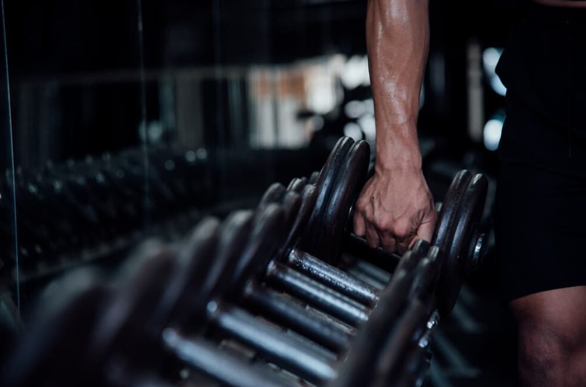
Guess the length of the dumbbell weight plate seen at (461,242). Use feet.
0.6 ft
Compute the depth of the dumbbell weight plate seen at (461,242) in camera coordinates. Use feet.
4.5 ft
